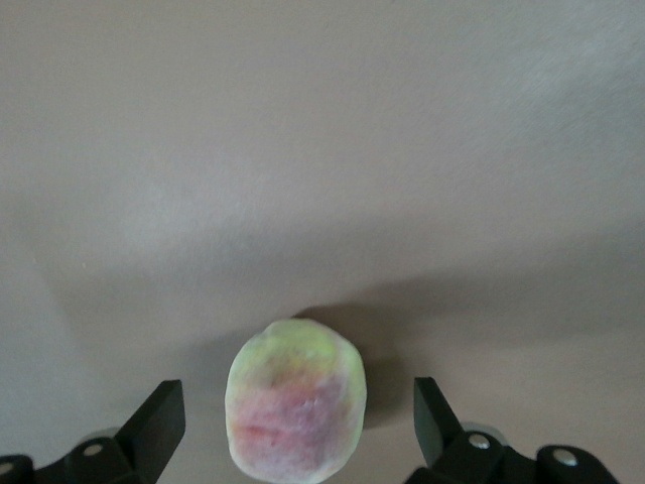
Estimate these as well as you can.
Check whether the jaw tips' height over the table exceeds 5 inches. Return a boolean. false
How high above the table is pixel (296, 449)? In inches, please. 2.3
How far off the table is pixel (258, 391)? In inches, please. 2.1
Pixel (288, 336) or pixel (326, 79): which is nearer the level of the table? pixel (326, 79)
